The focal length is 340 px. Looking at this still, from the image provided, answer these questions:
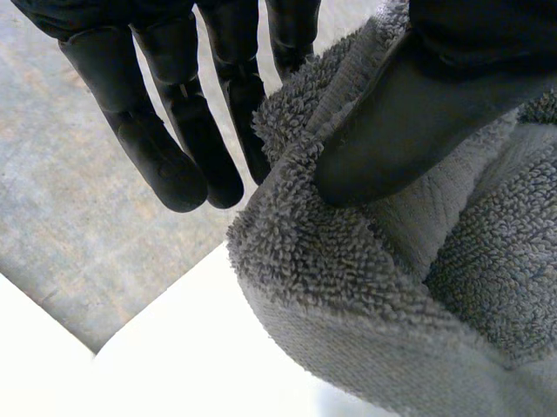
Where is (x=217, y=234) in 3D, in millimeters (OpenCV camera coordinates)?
(-129, 47, 707)

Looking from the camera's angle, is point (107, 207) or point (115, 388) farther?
point (107, 207)

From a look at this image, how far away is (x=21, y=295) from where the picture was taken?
0.599 m

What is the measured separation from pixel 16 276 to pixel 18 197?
0.144 meters

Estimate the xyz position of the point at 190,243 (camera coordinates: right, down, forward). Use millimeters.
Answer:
(-181, 66, 694)

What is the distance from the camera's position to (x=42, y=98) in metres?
0.587

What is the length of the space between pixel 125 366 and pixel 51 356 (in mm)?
142

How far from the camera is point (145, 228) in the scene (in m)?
0.665

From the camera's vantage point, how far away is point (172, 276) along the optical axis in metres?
0.692

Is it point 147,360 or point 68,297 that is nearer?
point 147,360

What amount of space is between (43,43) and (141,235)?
0.370 meters

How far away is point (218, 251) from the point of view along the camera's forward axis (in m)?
0.681

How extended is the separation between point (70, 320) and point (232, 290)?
0.369m

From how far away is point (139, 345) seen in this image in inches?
21.77

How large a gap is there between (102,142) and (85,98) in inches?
3.19

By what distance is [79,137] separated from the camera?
2.005 feet

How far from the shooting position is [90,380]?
1.849 ft

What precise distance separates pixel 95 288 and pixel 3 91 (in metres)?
0.377

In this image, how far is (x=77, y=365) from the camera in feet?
1.936

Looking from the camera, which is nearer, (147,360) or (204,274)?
(147,360)

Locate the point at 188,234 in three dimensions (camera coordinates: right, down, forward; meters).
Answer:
(-0.184, 0.048, 0.691)
